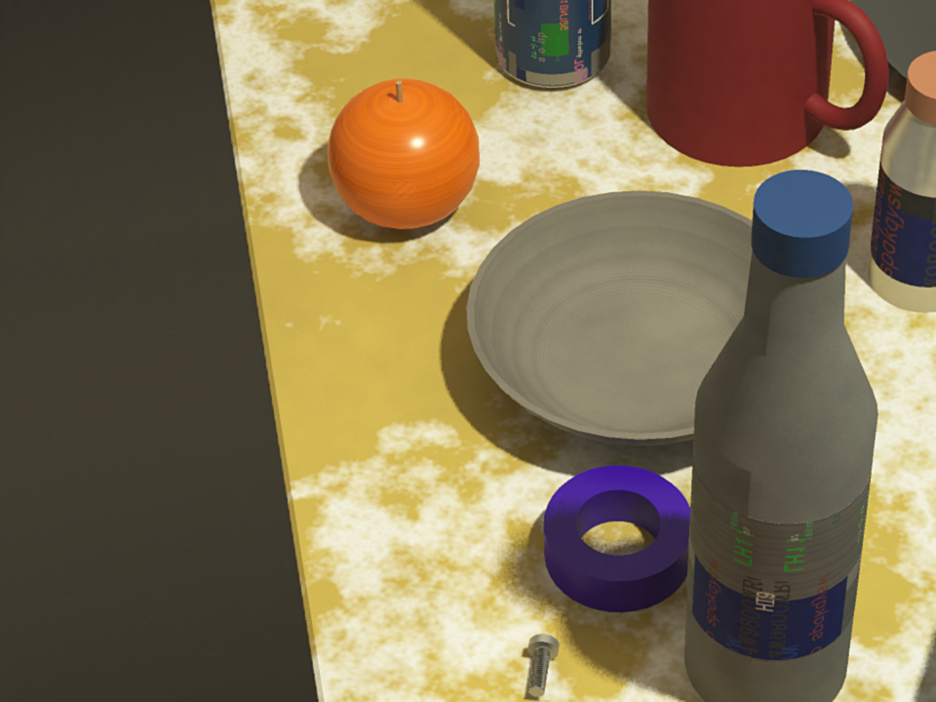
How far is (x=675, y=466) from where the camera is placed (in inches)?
39.48

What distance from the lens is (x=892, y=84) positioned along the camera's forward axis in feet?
3.787

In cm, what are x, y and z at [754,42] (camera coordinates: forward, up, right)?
(106.9, 13.0, 12.0)

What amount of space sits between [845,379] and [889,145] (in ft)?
0.740

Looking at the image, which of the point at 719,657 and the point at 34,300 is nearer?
the point at 719,657

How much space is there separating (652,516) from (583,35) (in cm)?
26.4

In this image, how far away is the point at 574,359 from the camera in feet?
3.408

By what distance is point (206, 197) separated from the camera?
2.221 meters

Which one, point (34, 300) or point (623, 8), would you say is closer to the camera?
point (623, 8)

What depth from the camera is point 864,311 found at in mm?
1057

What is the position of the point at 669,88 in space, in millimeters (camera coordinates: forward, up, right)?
(1108, 115, 88)

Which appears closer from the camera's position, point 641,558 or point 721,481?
point 721,481

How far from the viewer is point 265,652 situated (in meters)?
1.880

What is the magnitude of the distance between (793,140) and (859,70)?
2.64 inches

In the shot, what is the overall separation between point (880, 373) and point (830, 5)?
15.7cm

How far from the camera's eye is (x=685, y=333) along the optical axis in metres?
1.046

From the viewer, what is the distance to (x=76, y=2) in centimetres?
241.4
